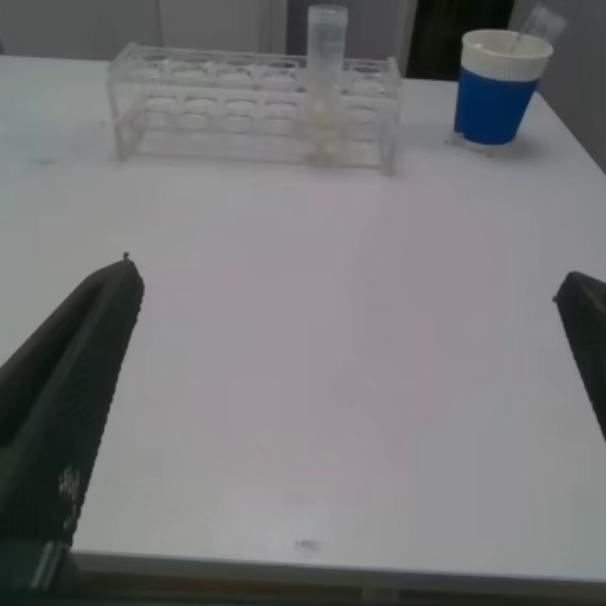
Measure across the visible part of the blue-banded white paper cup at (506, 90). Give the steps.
Physical size ≈ 6.2 cm
Edges: (460, 86), (532, 93)
Size in the image = √((532 − 460)² + (93 − 86)²) = 72 px
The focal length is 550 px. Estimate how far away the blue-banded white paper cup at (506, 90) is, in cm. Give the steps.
Depth = focal length × physical size ÷ size in the image = 550 × 6.2 ÷ 72 = 47.4 cm
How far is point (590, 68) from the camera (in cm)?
143.5
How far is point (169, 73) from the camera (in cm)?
46.5
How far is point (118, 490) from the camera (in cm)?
24.2
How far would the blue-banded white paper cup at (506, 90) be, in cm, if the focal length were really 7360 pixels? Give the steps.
Depth = focal length × physical size ÷ size in the image = 7360 × 6.2 ÷ 72 = 633.8 cm
